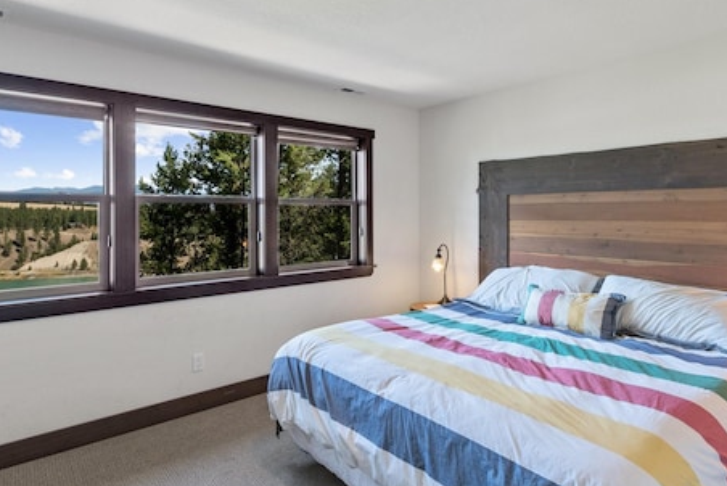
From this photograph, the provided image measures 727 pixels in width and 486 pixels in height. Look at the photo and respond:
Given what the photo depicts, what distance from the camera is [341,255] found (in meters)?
4.34

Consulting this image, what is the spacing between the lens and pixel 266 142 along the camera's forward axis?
11.8 ft

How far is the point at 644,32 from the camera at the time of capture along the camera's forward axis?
2.52 m

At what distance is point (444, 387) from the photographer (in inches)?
73.4

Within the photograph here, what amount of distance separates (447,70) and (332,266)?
199cm

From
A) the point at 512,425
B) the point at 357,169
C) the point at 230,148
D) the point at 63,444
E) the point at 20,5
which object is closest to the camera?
the point at 512,425

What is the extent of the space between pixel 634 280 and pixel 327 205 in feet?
8.14

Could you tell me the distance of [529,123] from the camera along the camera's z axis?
3.62 m

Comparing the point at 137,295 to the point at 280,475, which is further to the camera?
the point at 137,295

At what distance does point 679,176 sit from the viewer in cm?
278

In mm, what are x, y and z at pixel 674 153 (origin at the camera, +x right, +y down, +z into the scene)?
(2025, -581, 2791)

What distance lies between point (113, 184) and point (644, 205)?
11.5 ft

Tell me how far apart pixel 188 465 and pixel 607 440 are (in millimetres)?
2190

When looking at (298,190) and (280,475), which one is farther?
(298,190)

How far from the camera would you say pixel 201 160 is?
11.4 feet

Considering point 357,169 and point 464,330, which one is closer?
point 464,330

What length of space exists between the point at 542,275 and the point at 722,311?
3.63 feet

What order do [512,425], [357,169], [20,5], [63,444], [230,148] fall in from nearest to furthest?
[512,425] → [20,5] → [63,444] → [230,148] → [357,169]

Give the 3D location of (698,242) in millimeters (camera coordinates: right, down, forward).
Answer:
(2096, -7, 2717)

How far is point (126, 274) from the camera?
10.1 ft

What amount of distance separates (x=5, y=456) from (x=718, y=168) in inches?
172

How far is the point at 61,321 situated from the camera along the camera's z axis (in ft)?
9.39

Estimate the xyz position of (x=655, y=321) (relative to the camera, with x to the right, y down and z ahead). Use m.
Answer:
(1.62, 0.43, 2.46)
